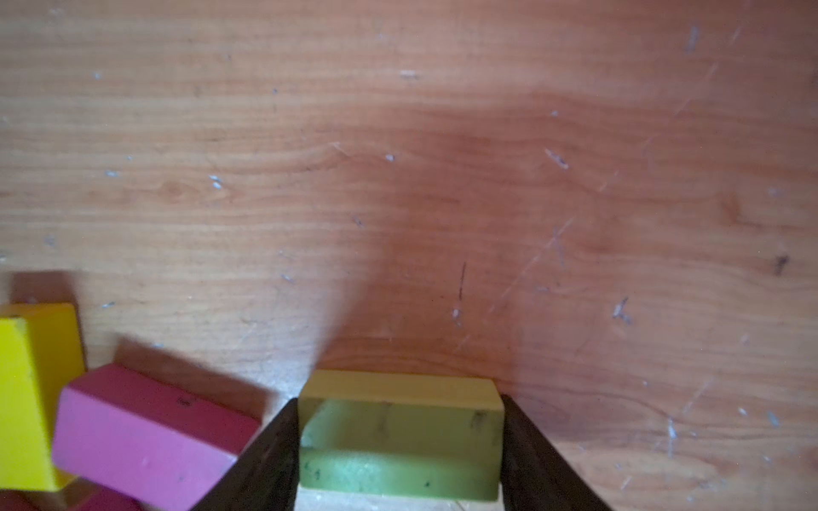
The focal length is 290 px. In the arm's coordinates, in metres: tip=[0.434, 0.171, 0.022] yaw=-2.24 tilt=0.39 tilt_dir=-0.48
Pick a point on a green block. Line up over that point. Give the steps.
Green block: at (398, 468)
Spot straight below the gripper: (403, 415)
Gap right in the picture ≈ 0.000 m
Gap up in the picture ≈ -0.006 m
Picture right, in the arm's axes = (cos(yaw), sin(yaw)) = (cos(-2.24), sin(-2.24)) = (-0.620, -0.784)
Picture up, in the arm's axes = (-sin(yaw), cos(yaw)) = (0.784, -0.620)
Move = gap right * picture right + gap up * picture up = 0.000 * (-0.620, -0.784) + (-0.006) * (0.784, -0.620) = (-0.005, 0.004) m
Goal = tip + move = (0.434, 0.171) + (-0.005, 0.004) = (0.429, 0.175) m
Distance to move = sqrt((-0.005)^2 + 0.004^2) = 0.006 m
Already lined up (within 0.02 m)? 0.006 < 0.02, so yes
